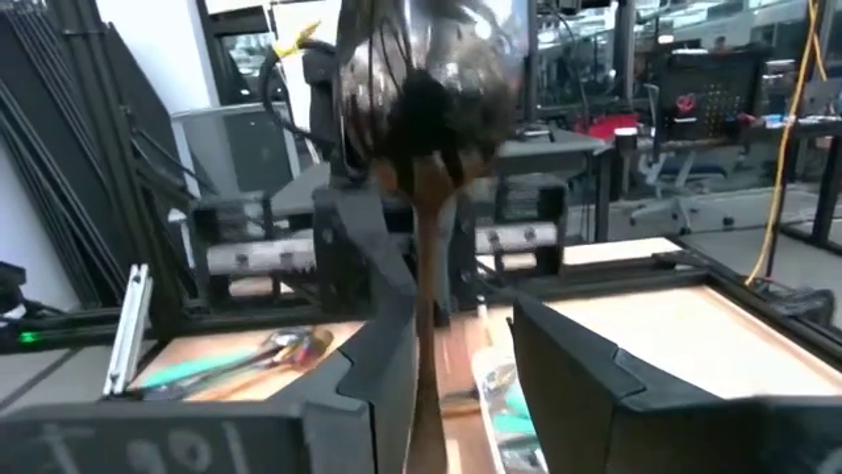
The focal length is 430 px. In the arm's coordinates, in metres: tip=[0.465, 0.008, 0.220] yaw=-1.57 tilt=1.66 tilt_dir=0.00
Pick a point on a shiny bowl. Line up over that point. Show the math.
Shiny bowl: at (428, 66)
Where the gripper would land: (470, 309)
Error right in the image: about -0.007 m
Error up in the image: about -0.002 m
Image right, in the arm's axes = (cos(yaw), sin(yaw)) = (cos(-1.57), sin(-1.57)) = (0.001, -1.000)
Image up, in the arm's axes = (-sin(yaw), cos(yaw)) = (1.000, 0.001)
Move = error right * image right + error up * image up = -0.007 * (0.001, -1.000) + (-0.002) * (1.000, 0.001) = (-0.002, 0.007) m
Target = tip + move = (0.465, 0.008) + (-0.002, 0.007) = (0.463, 0.015) m
Length of the move = sqrt((-0.002)^2 + 0.007^2) = 0.007 m
Lined up already (within 0.02 m)? 0.007 < 0.02, so yes
